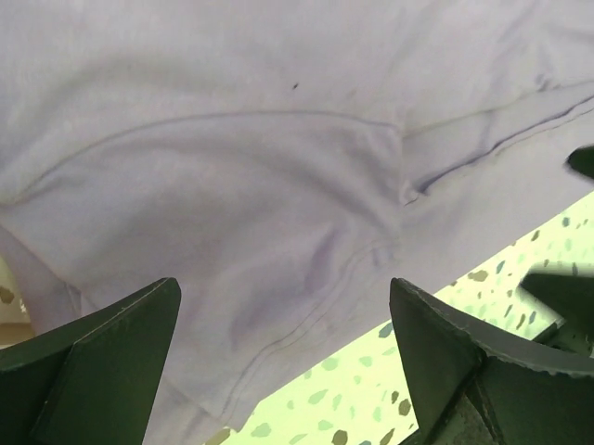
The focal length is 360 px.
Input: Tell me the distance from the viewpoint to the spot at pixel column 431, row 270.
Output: It's about 30.6 centimeters away.
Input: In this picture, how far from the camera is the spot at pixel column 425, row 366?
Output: Its depth is about 10.7 centimeters.
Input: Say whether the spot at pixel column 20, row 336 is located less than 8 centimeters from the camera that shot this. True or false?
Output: false
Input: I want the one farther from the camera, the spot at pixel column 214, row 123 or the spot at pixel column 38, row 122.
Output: The spot at pixel column 214, row 123, it's more distant.
